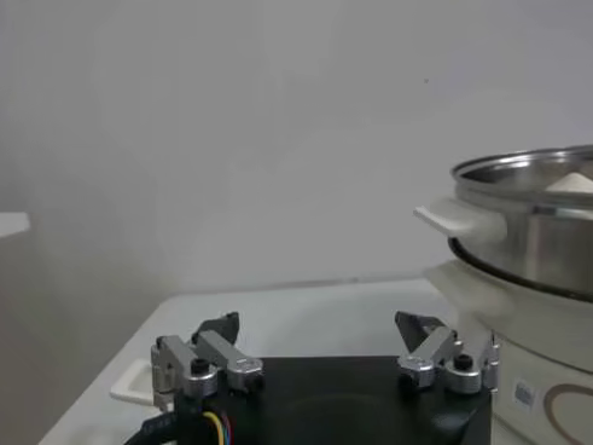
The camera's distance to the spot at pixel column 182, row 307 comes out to 69 centimeters.
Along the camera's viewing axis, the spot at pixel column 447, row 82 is 62 centimeters out.
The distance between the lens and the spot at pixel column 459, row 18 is 60 centimeters.
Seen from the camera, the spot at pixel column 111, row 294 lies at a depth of 76 centimeters.
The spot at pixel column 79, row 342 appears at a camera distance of 79 centimeters.
